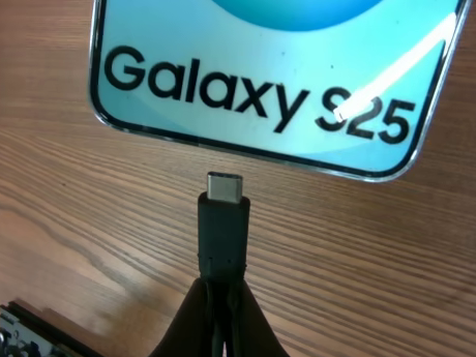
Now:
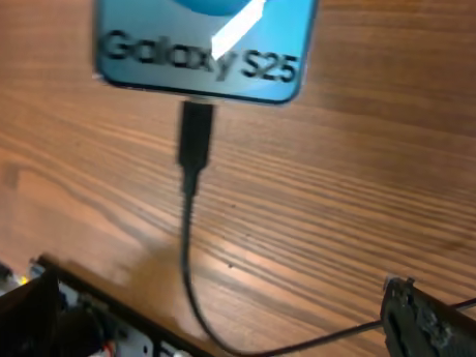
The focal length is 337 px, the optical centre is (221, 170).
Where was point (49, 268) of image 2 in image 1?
[20, 316]
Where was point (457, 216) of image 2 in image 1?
[442, 266]
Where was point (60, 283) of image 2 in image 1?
[31, 332]
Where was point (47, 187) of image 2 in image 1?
[26, 228]
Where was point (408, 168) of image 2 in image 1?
[394, 218]
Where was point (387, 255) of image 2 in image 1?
[377, 304]
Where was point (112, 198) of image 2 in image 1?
[96, 241]
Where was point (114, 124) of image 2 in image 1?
[104, 166]
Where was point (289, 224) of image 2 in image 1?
[280, 271]
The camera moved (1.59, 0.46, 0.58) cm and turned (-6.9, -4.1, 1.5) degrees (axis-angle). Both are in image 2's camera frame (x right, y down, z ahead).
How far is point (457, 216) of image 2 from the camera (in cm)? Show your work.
Match in image 1: (442, 266)
Lens distortion: small
With the camera's turn undone = (442, 266) rotated by (6.9, 4.1, -1.5) degrees = (474, 221)
Shift in x = 474 - 457 = 17 px
Pixels from centre = 474 - 221 = 253 px
Depth = (focal length * move right - pixels from centre * move ahead) / shift = (337 * 1.59 - 253 * 0.58) / 17 = (535.83 - 146.74) / 17 = 389.09 / 17 = 22.9 cm
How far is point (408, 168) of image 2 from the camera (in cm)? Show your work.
Match in image 1: (394, 218)
Lens distortion: small
With the camera's turn undone = (394, 218) rotated by (6.9, 4.1, -1.5) degrees = (425, 173)
Shift in x = 425 - 408 = 17 px
Pixels from centre = 425 - 221 = 204 px
Depth = (focal length * move right - pixels from centre * move ahead) / shift = (337 * 1.59 - 204 * 0.58) / 17 = (535.83 - 118.32) / 17 = 417.51 / 17 = 24.6 cm
